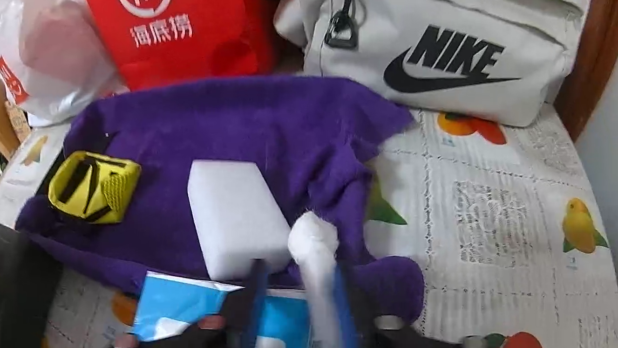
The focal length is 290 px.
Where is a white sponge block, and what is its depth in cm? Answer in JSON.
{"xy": [238, 219], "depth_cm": 15.9}
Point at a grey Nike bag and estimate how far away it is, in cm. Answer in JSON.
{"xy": [443, 27], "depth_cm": 20.0}
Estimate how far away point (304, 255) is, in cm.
12.8
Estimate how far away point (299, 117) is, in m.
0.27
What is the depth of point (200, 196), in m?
0.17
